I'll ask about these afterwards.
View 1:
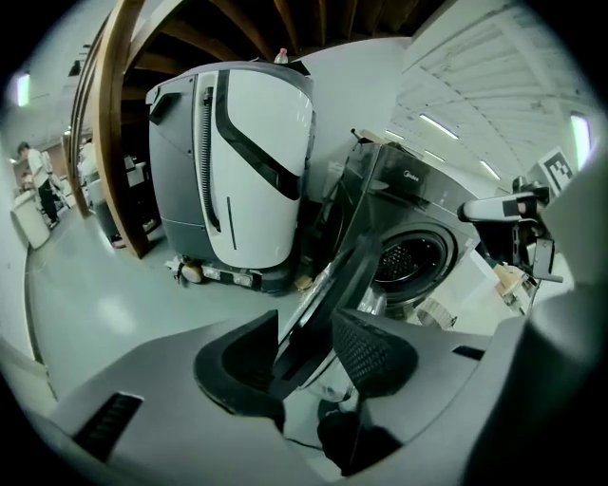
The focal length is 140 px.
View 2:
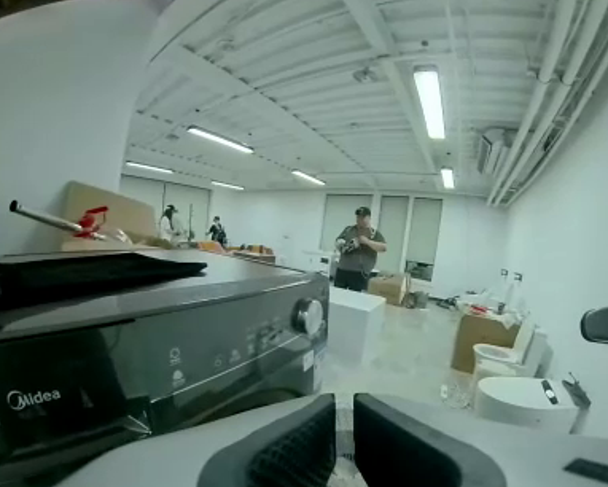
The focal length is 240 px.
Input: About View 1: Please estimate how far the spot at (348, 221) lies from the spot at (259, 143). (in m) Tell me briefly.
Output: Approximately 0.405m.
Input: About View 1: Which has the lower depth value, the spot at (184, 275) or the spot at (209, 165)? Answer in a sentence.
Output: The spot at (209, 165) is closest.
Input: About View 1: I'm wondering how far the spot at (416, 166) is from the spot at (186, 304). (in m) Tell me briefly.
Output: Somewhere around 1.294m.
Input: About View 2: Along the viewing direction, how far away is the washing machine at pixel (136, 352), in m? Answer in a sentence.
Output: It's about 0.225m away.
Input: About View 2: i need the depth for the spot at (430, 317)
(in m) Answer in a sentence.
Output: The spot at (430, 317) sits about 4.042m away.
